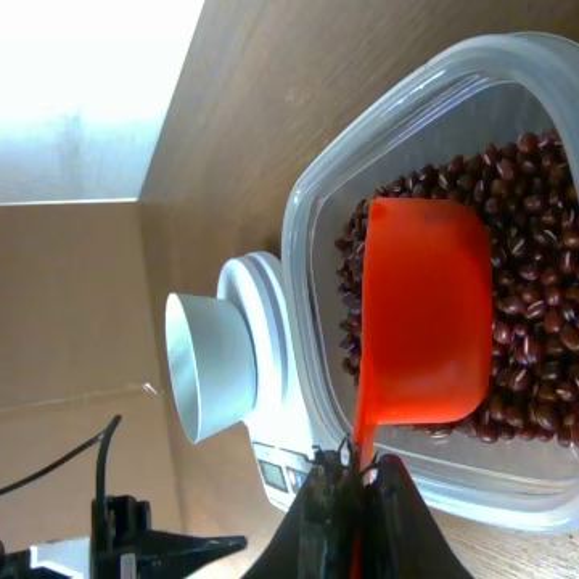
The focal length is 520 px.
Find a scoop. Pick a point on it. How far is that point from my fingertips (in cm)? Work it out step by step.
Where the fingertips would meet: pixel (367, 480), depth ≈ 9.5 cm
Scoop: pixel (425, 364), depth ≈ 11.8 cm
Forward = object depth - fingertip depth = 11.8 - 9.5 = 2.3 cm
Right of the fingertips ≈ 1.3 cm
Down from the fingertips ≈ -1.8 cm
Straight-line distance = √(forward² + right² + down²) = √(2.3² + 1.3² + (-1.8)²) = 3.2 cm
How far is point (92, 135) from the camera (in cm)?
83.6
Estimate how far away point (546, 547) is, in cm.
21.5
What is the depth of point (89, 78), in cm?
67.4
